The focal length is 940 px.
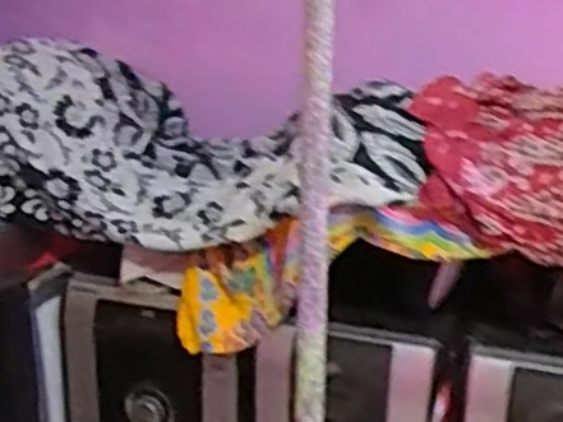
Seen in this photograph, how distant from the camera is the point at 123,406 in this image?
1.167 metres

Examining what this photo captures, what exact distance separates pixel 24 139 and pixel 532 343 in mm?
643

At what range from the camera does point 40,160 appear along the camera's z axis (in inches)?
44.88

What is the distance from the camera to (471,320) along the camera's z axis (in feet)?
3.525

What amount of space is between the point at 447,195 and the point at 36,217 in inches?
20.39

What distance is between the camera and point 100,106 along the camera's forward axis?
1.243 metres

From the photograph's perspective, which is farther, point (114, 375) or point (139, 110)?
point (139, 110)

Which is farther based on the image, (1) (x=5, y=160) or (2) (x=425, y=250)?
(1) (x=5, y=160)

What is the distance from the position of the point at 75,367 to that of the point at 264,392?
281 mm

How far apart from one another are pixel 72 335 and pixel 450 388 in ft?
1.614

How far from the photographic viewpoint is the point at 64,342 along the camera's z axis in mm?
1185

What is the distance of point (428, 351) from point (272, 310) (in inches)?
6.98

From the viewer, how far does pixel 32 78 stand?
120.7 cm

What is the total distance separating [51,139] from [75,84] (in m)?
0.101

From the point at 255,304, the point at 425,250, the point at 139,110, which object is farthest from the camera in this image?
the point at 139,110

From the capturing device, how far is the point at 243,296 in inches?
42.70

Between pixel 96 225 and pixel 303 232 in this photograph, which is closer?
pixel 303 232

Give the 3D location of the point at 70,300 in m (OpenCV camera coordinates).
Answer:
(-0.264, 0.112, 1.167)

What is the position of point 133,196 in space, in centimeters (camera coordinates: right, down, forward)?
(-18.6, -1.7, 117.2)

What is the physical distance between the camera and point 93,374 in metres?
1.178

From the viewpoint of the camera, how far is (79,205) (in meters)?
1.119

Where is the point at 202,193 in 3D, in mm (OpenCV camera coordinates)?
(-95, -21, 1119)

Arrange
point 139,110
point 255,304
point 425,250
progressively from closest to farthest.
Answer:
1. point 425,250
2. point 255,304
3. point 139,110
